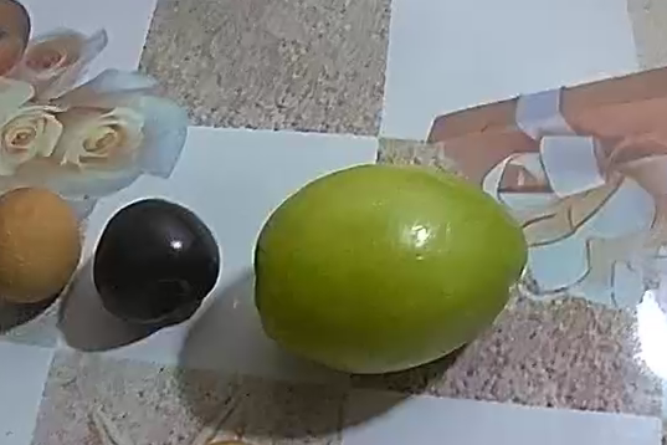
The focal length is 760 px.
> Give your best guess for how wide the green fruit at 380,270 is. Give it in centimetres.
5.0 cm
